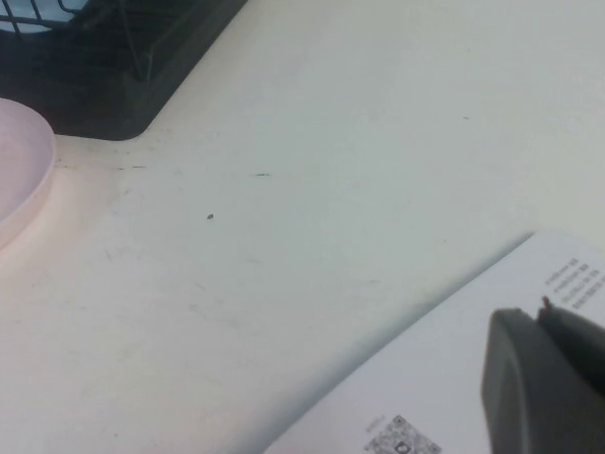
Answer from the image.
the spot at (508, 80)-the spot at (335, 383) closer to camera ... spot at (335, 383)
measured depth of the spot at (515, 60) (centimetres) ... 47
the spot at (385, 364) → the spot at (431, 73) length (centimetres) ... 27
the spot at (431, 73) camera range (centimetres) ... 46
the spot at (508, 80)–the spot at (515, 60) distance (centimetres) ... 3
distance between the spot at (505, 62) and the spot at (335, 383) (centimetres) ... 32
